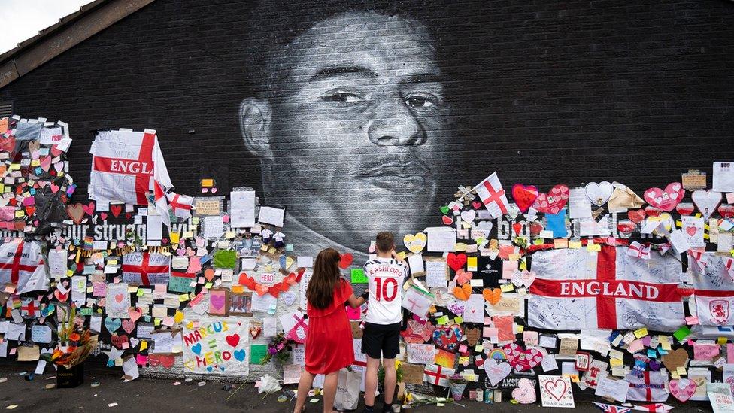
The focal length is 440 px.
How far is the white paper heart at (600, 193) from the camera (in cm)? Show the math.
Edges: (584, 189), (613, 189)
Physical size ≈ 33.1 cm
Size in pixels = 613 - 584 = 29 px
Depth = focal length · physical size / size in pixels = 440 · 33.1 / 29 = 502.2 cm
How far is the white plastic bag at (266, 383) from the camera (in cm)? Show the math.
Edges: (255, 386), (281, 386)
Physical size ≈ 31.0 cm
Size in pixels = 281 - 255 = 26 px
Depth = focal length · physical size / size in pixels = 440 · 31.0 / 26 = 524.6 cm
